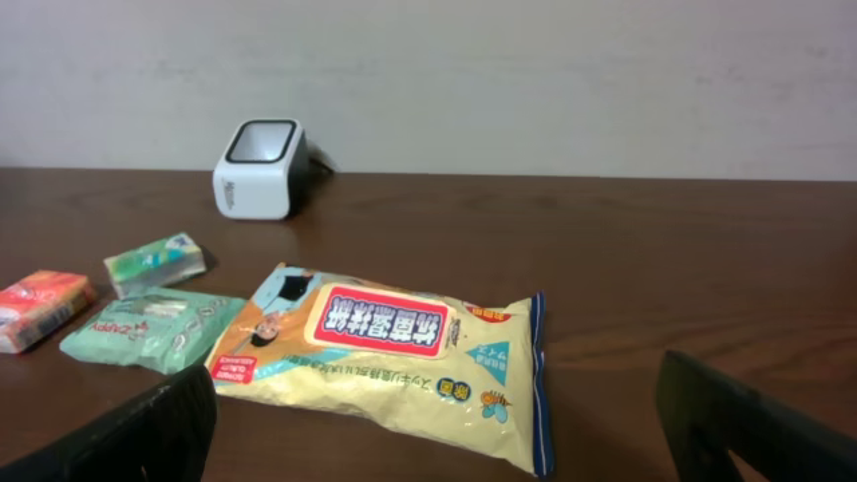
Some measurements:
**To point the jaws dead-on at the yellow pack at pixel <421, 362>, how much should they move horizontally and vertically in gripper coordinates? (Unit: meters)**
0.003 meters left, then 0.100 meters down

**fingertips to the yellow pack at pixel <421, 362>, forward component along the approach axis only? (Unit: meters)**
0.130 meters

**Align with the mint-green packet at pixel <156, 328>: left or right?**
Left

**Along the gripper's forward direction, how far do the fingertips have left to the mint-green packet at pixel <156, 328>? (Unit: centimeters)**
17.7 centimeters

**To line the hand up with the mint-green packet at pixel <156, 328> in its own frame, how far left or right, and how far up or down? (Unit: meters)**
0.191 meters left, then 0.113 meters down

